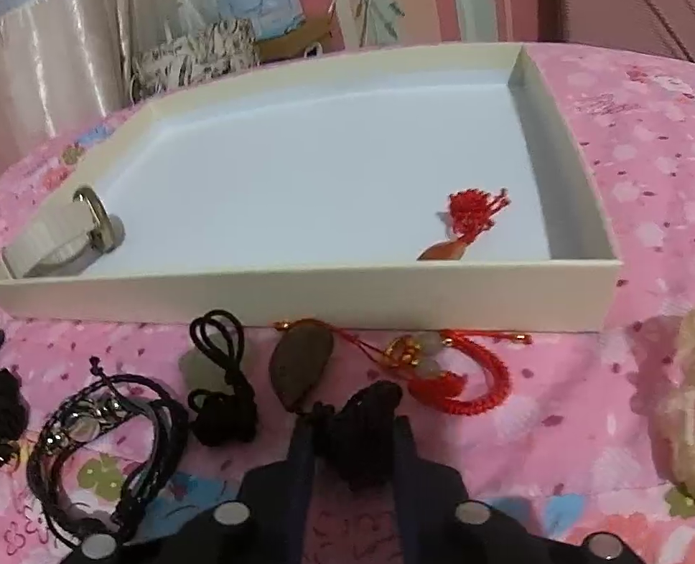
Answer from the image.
From the camera, how far is pixel (149, 378)? 166 millimeters.
Which one is more distant from the lens: pixel (615, 445) or pixel (85, 87)? Pixel (85, 87).
From where this photo was taken, how far away is pixel (7, 413)? 159 millimeters.
What's the range from the camera to pixel (428, 340)? 149 millimeters.
Between pixel (428, 340) and pixel (149, 378), how far is it? 112 millimeters.
